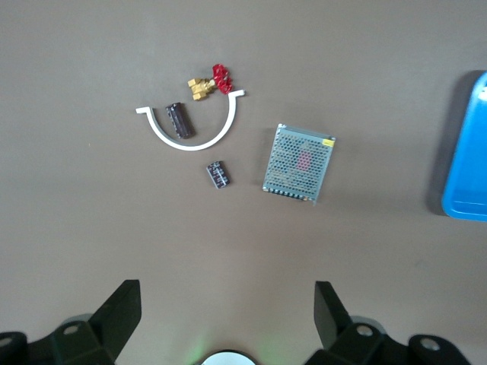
To separate the white curved bracket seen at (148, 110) from the gripper, is it good advice to move the white curved bracket toward the camera image's left?
a) no
b) yes
b) yes
After spinning the image half a turn, is the white curved bracket on the left-hand side?
a) no
b) yes
a) no
